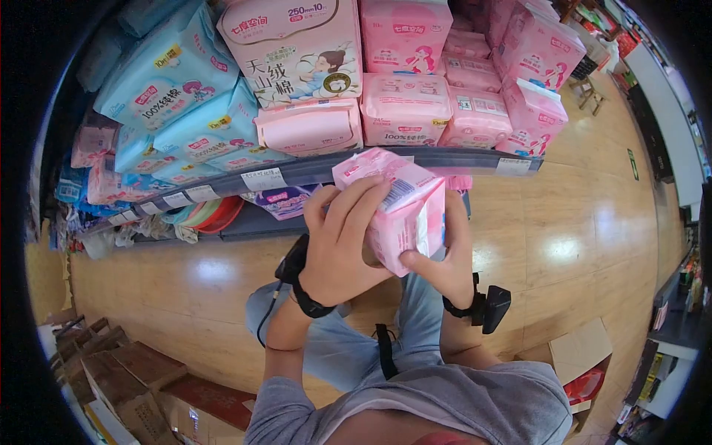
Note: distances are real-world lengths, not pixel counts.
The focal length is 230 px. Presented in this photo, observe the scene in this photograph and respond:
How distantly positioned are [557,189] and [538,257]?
0.394m

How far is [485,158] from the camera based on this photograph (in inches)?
11.71

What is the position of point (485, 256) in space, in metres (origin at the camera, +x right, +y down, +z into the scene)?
(0.457, 0.087, 0.821)

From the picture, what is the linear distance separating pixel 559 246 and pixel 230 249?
151.3 cm

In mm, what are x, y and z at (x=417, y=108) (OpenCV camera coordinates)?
(50, -135, 214)

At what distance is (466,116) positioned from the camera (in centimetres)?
21.8

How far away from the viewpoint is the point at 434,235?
212 mm

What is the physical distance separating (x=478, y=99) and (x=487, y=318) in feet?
0.875

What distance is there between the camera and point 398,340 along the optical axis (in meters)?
0.547

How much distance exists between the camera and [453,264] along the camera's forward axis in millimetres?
222

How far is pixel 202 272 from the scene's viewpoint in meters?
0.862

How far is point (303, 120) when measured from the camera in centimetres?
18.2

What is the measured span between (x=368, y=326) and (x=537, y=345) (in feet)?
2.690

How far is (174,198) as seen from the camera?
1.043 ft

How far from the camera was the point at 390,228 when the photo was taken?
17.5 centimetres

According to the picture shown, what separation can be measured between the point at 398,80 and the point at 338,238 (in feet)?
0.623

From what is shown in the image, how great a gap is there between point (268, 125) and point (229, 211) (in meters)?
0.595

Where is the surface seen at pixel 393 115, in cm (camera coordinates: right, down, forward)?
(2.4, -12.8, 22.0)
